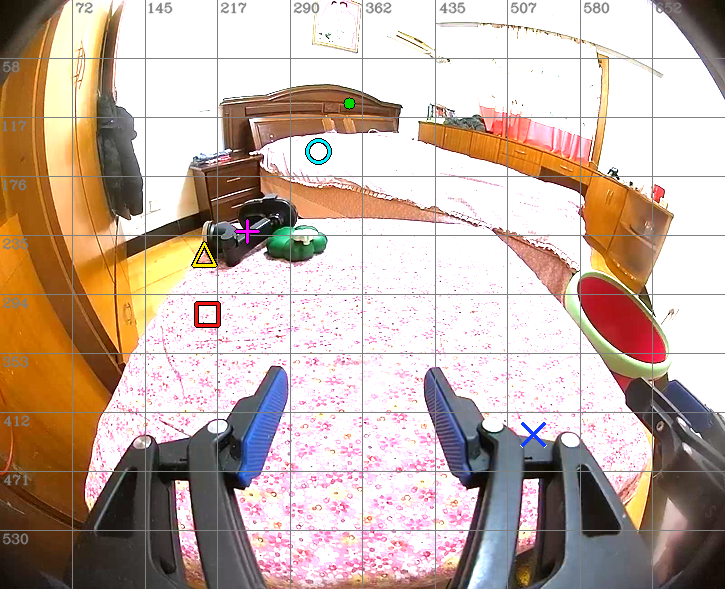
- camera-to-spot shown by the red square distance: 29.6 cm
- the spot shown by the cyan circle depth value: 165.8 cm
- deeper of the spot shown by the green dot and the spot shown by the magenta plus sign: the spot shown by the green dot
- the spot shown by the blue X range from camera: 18.6 cm
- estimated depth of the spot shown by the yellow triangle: 41.3 cm
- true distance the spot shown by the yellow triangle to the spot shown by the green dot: 258.9 cm
